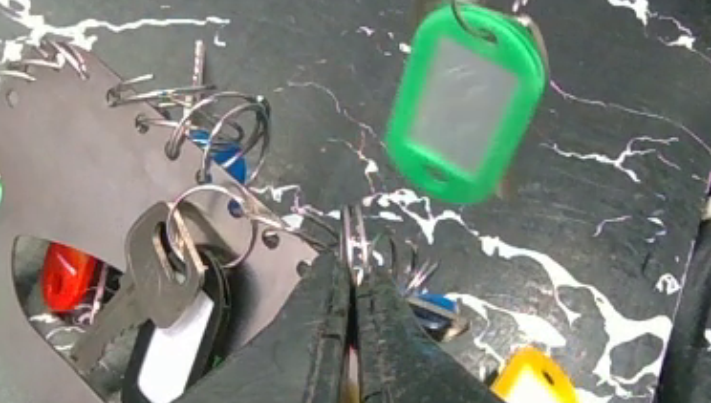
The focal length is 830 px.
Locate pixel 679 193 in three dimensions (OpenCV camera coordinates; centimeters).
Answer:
(9.9, -0.2, 25.0)

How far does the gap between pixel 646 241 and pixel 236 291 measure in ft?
0.438

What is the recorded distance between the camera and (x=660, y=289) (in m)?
0.236

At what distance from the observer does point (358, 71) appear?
0.834ft

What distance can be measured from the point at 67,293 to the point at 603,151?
0.159 m

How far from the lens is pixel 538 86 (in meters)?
0.124

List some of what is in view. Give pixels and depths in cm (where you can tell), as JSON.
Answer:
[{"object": "light-looking green key tag", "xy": [465, 100], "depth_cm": 12.7}, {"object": "keyring", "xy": [71, 149]}]

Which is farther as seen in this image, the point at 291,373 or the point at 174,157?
the point at 174,157

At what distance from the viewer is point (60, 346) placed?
202mm

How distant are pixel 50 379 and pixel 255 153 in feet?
0.271

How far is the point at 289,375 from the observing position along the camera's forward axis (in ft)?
0.299

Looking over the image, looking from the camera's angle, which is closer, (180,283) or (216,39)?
(180,283)

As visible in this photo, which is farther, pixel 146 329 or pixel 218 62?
pixel 218 62

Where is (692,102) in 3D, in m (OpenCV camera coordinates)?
(0.110, -0.032, 0.266)

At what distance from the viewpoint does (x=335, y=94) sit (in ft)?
0.819

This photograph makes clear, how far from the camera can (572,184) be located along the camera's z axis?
0.810 ft

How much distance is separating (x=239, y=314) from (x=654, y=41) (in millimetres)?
181

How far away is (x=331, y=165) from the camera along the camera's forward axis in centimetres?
23.9
